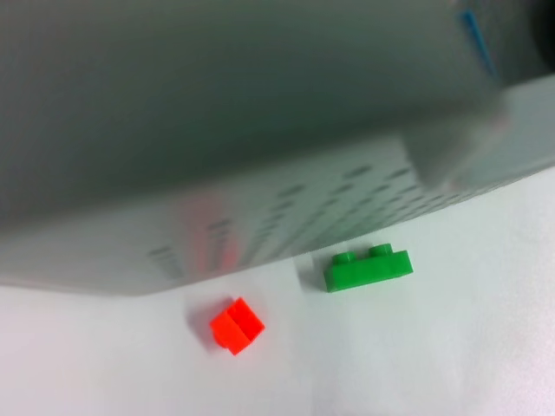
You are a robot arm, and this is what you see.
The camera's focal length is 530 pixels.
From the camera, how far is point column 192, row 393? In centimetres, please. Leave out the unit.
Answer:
20.2
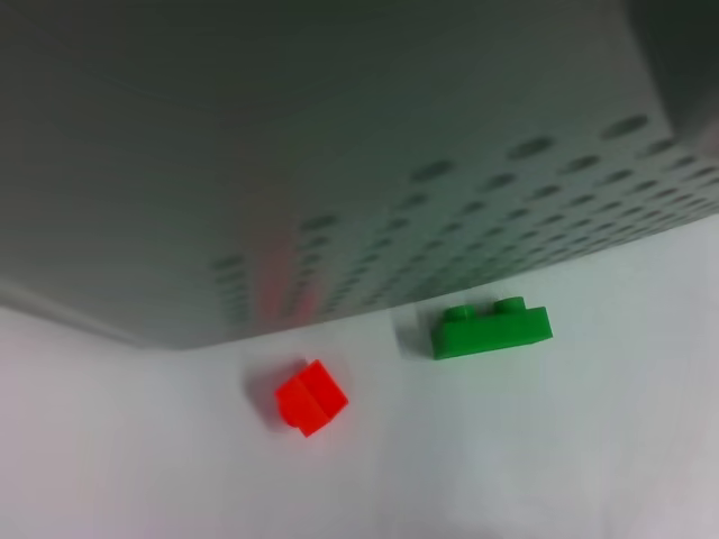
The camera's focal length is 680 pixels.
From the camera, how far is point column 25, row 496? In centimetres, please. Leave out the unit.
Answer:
18.5
